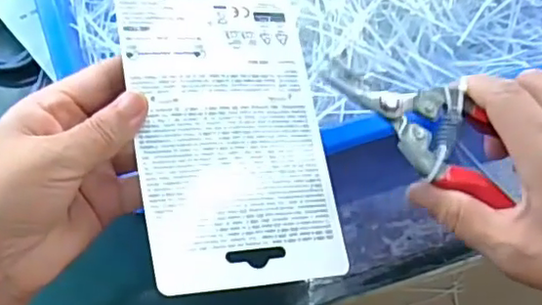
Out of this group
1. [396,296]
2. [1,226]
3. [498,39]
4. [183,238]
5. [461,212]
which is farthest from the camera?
[396,296]

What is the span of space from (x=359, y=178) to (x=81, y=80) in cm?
20.4

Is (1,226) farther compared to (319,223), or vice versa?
(319,223)

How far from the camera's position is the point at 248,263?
11.38 inches

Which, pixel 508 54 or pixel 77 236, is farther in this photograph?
pixel 508 54

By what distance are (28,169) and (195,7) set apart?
0.128 m

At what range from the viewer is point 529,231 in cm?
29.9

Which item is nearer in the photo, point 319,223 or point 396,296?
point 319,223

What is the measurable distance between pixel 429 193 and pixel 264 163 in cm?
8.3

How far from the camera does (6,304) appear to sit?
26.8 centimetres

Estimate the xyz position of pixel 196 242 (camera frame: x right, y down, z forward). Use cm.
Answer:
(-3.4, 4.1, 28.2)

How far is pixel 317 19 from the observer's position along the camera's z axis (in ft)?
1.322

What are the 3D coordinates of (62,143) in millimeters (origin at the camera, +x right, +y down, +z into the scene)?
(-92, -4, 267)

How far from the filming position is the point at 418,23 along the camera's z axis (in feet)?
1.361

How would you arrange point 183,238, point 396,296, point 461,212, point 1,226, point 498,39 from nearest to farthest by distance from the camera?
point 1,226
point 183,238
point 461,212
point 498,39
point 396,296

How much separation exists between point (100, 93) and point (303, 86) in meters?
0.108

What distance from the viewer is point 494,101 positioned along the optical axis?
12.63 inches

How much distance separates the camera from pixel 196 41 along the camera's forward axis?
32.4 cm

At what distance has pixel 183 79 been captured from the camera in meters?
0.313

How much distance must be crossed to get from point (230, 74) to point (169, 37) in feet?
0.121

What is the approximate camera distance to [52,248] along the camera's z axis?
10.92 inches

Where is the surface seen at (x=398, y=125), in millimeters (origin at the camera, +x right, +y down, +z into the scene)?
(64, -13, 323)
